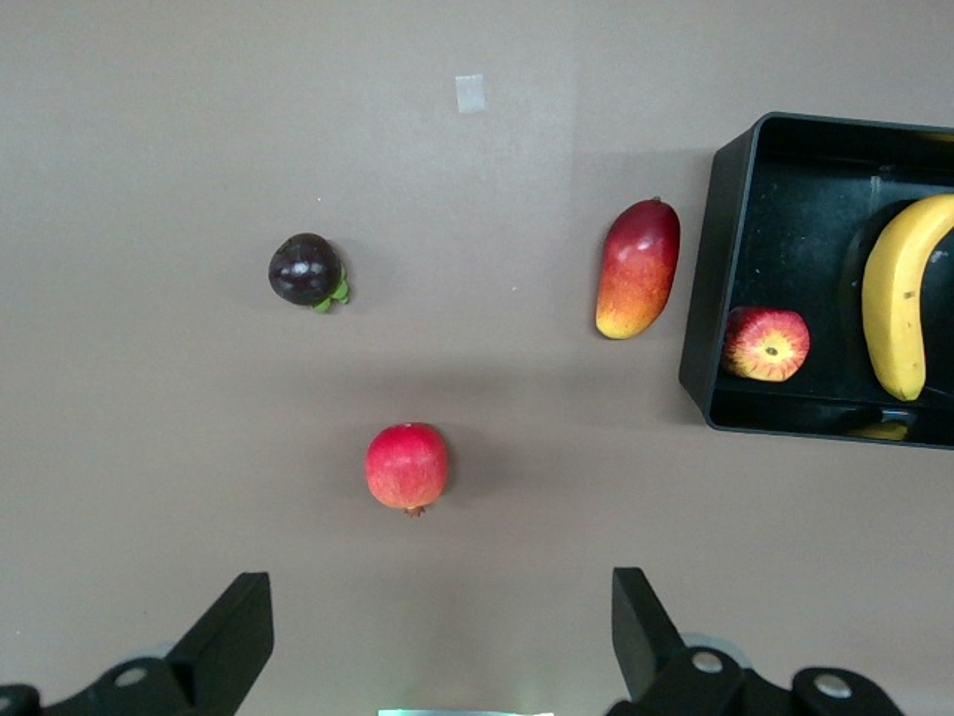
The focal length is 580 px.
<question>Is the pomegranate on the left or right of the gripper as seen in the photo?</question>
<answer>Left.</answer>
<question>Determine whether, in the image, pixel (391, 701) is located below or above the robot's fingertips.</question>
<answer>Below.</answer>
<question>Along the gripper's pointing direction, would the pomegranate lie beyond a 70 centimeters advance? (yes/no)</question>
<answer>No.</answer>
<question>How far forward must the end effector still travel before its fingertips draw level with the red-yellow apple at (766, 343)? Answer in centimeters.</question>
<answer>32.4 centimeters.</answer>
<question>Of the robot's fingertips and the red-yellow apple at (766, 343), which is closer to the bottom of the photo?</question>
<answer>The robot's fingertips.</answer>
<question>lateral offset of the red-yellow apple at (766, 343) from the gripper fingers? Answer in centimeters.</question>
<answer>Right 24.9 centimeters.</answer>
